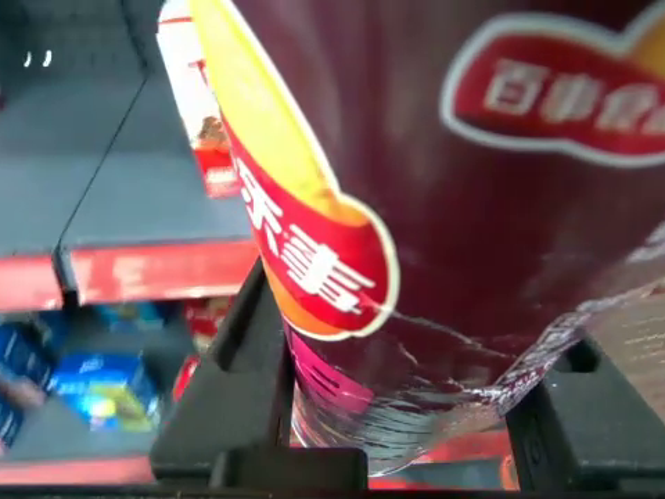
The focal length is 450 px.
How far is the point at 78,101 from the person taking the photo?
502mm

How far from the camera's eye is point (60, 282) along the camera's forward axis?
370 millimetres

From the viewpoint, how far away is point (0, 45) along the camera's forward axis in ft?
1.693

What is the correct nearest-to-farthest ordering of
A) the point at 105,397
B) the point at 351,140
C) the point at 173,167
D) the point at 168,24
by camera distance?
the point at 351,140, the point at 168,24, the point at 173,167, the point at 105,397

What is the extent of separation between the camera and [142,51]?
52.1 cm

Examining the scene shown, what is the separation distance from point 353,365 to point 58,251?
1.191ft

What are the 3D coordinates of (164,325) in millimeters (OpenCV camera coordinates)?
(-277, 126, 771)

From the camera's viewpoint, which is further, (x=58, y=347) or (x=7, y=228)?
(x=58, y=347)

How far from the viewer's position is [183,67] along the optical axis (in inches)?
12.13

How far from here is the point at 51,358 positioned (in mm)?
723

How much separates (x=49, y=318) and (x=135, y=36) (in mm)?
460

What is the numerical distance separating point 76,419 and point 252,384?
0.730 meters

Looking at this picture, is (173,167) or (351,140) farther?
(173,167)

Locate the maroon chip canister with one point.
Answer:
(543, 208)

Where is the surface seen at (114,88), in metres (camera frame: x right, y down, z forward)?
(-0.241, -0.179, 0.519)

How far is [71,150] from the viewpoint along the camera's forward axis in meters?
0.447

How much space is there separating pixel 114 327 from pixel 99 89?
1.364ft

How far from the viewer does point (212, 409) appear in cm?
7.7
